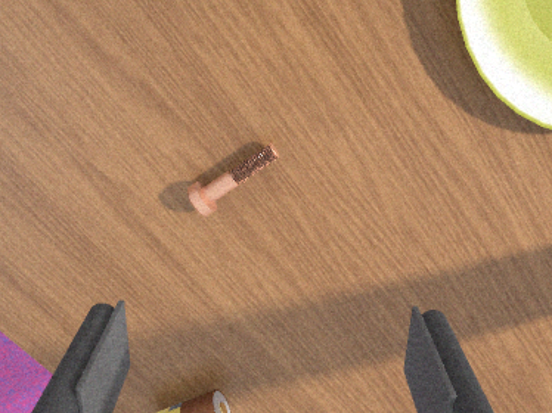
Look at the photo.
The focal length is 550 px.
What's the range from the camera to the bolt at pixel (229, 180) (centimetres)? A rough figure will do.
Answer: 35 cm
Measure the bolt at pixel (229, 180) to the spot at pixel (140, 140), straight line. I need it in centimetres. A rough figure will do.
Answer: 6 cm
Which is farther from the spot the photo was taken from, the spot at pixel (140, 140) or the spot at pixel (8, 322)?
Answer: The spot at pixel (8, 322)
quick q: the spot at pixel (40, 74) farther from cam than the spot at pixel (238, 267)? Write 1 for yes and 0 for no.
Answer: 0
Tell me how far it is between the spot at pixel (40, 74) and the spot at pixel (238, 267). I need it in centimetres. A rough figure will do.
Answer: 18 cm
